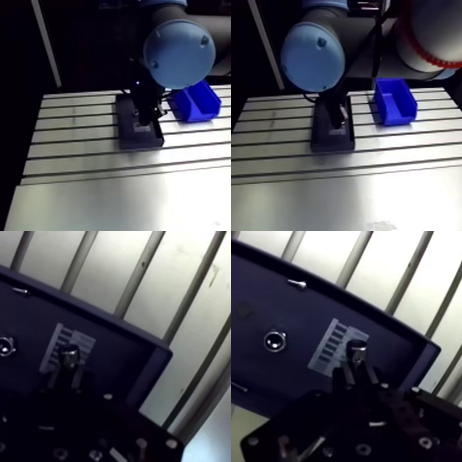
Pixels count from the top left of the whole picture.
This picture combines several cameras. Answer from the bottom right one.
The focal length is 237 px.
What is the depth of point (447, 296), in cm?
20.0
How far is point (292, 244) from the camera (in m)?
0.18
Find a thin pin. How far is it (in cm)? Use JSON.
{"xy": [232, 383], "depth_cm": 21.0}
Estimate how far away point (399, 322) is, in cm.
17.8
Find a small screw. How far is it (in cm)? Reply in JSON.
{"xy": [296, 284], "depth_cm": 18.0}
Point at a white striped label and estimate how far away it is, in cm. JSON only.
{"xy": [328, 344], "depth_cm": 20.3}
